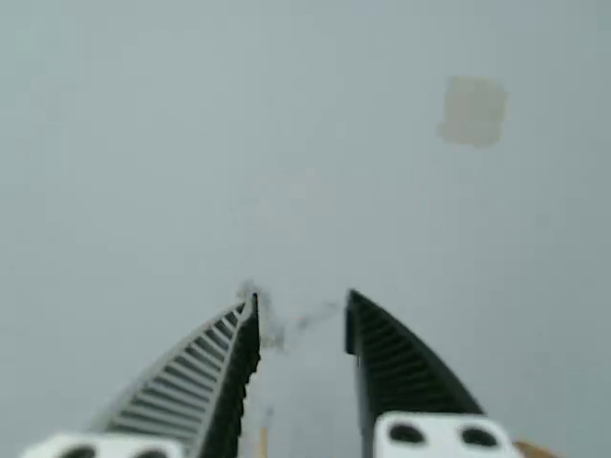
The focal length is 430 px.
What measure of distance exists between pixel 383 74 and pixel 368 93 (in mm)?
18

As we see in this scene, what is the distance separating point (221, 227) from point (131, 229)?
0.071 meters

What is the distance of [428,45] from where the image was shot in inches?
13.10

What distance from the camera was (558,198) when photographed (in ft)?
1.182

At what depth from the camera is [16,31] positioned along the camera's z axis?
0.315 m

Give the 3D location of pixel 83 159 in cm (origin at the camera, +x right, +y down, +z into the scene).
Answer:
(-17.2, -5.5, 33.6)

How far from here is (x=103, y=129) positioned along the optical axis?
0.334 metres

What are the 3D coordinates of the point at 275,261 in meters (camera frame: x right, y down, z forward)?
(-0.025, 0.026, 0.365)

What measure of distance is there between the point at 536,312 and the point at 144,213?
349 millimetres

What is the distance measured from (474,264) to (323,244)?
0.134 meters

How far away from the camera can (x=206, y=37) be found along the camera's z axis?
326 mm

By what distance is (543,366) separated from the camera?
1.299ft

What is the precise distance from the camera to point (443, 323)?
0.385 metres

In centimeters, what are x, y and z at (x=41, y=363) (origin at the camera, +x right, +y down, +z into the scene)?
(-21.6, 10.9, 35.5)

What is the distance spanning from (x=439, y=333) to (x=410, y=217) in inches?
4.30

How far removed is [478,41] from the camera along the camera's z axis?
1.086 feet

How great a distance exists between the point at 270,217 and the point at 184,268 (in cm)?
8.3

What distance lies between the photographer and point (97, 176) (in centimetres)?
33.9

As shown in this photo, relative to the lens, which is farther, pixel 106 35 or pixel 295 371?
pixel 295 371
